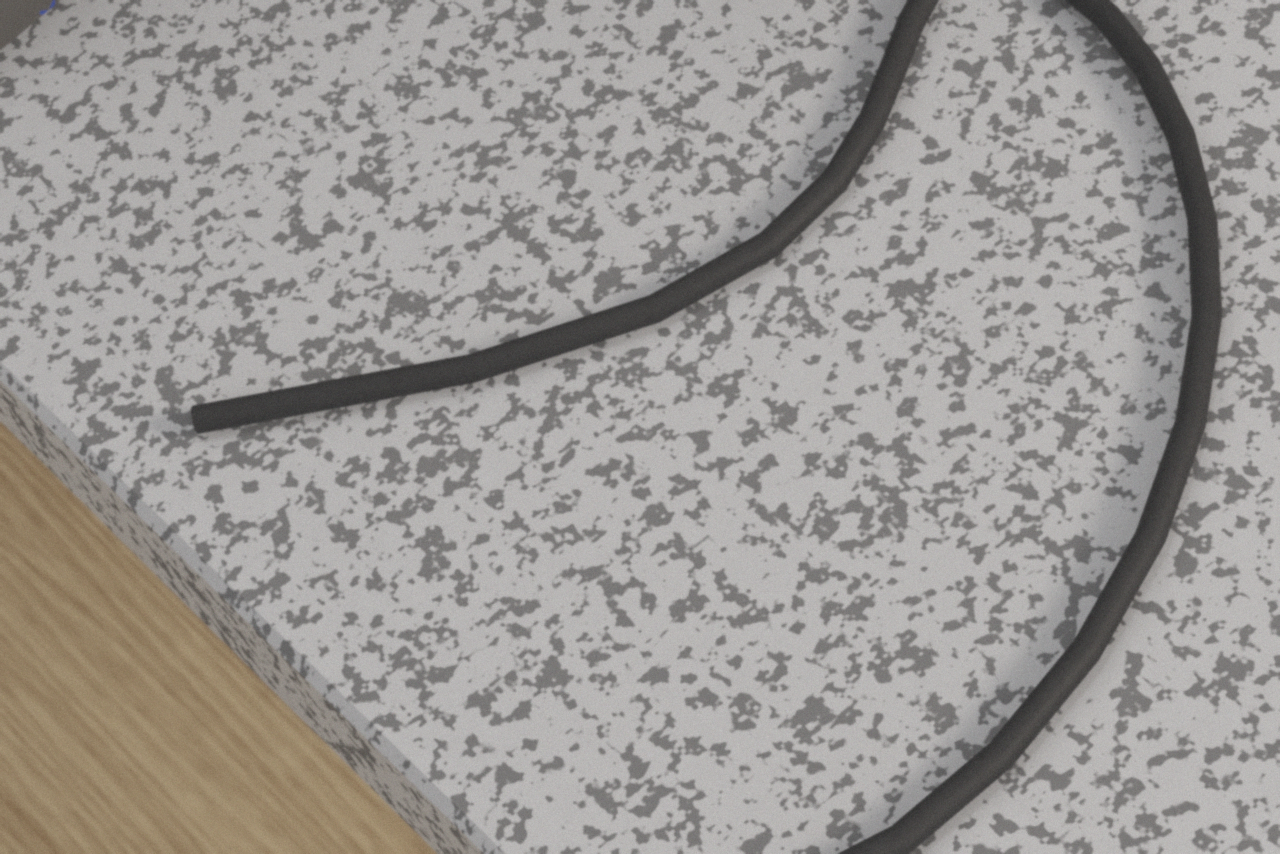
What is the depth value of pixel (688, 302)?
Somewhere near 70.4 cm.
how far pixel (1129, 708) from pixel (688, 302)
Roughly 11.5 cm in a straight line.
Guess how far pixel (593, 635) is from the lens.
Close to 66.8 cm.
What's the range from the camera to pixel (1019, 755)?
Maybe 63.4 cm.
What is the Euclidean distance between pixel (593, 635) and pixel (1019, 755)?
About 7.7 cm.
How far off is pixel (1024, 215) from whoever took this picture?
70.4 cm, roughly.
What is the true 3D distance from pixel (1198, 364) to pixel (1129, 29)?
Looks like 7.7 cm.
